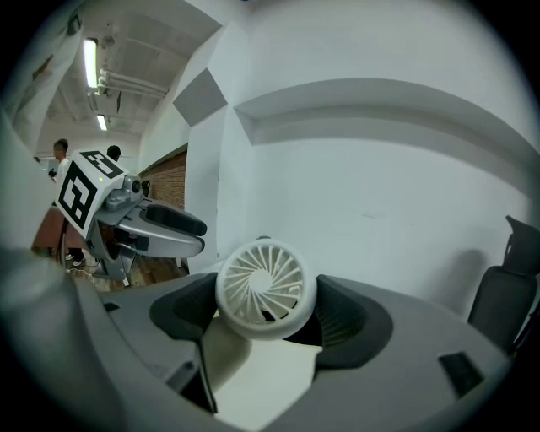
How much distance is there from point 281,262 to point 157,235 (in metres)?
0.126

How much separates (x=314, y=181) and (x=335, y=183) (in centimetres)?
8.5

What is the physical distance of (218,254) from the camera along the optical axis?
602mm

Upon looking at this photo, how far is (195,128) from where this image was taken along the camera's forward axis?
0.644 m

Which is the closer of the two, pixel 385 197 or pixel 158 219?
pixel 158 219

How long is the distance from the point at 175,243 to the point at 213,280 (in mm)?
82

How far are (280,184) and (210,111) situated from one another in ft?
1.802

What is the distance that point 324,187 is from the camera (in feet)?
1.578

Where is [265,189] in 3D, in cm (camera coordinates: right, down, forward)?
(-2.2, -11.9, 63.0)

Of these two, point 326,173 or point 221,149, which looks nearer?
point 326,173

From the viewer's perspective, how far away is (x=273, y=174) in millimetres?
596

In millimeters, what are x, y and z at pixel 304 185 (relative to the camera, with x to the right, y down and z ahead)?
(146, -119, 524)

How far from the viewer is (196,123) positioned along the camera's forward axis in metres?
0.636

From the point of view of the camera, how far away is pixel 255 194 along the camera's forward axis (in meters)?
0.666

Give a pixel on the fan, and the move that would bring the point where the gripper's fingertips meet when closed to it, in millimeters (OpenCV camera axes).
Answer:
(266, 289), offset (5, -9, -40)

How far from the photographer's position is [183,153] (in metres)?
1.169

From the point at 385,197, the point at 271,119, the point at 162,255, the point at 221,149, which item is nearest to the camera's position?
the point at 162,255

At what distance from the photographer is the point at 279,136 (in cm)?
55.6
